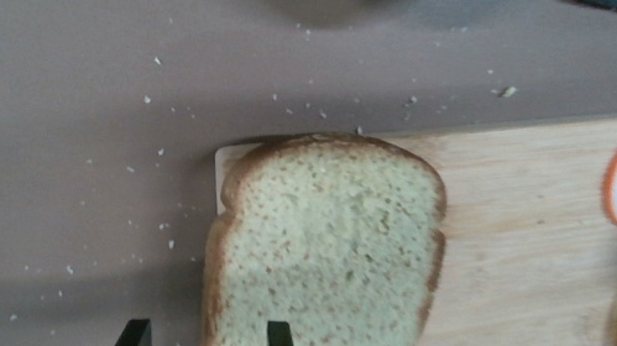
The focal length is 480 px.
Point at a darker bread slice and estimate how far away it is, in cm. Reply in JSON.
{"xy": [327, 240], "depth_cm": 20.6}
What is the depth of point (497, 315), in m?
0.260
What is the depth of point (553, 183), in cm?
24.3
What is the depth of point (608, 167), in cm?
24.7
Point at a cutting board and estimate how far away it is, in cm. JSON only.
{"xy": [518, 345], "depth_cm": 27.0}
